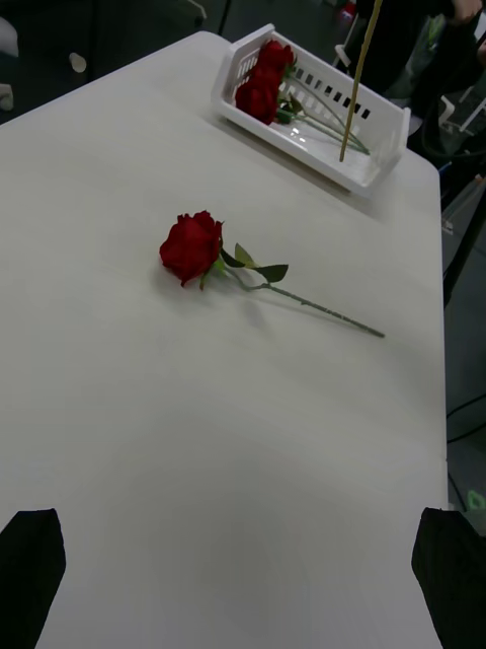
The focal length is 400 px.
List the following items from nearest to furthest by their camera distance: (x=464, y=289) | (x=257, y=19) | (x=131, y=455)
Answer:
(x=131, y=455)
(x=464, y=289)
(x=257, y=19)

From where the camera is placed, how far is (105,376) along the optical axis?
0.388 m

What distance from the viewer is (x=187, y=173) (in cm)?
62.6

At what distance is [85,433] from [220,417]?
0.130 meters

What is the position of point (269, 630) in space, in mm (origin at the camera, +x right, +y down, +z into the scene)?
(24, 248, 318)

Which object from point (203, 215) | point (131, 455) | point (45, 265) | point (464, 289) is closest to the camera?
point (131, 455)

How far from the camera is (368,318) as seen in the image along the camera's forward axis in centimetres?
58.5

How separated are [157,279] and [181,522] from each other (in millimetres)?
271

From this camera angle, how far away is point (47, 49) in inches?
79.12

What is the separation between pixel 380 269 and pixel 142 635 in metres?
0.590

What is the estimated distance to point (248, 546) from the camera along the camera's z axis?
0.348 m

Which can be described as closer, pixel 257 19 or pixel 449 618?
pixel 449 618

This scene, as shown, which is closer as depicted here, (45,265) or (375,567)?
(375,567)

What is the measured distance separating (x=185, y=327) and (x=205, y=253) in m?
0.092

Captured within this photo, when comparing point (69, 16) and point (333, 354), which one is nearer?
point (333, 354)

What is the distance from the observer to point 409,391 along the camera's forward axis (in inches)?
20.90

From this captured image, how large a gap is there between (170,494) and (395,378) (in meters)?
0.337

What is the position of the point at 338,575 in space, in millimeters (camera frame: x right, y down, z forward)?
(90, 231, 362)

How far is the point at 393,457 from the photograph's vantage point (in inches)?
18.08

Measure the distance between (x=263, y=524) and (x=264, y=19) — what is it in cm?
446.4

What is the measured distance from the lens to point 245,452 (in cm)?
39.7

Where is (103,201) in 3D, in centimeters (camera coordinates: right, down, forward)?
(-18.1, -16.3, 52.2)

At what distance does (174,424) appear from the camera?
0.386 metres
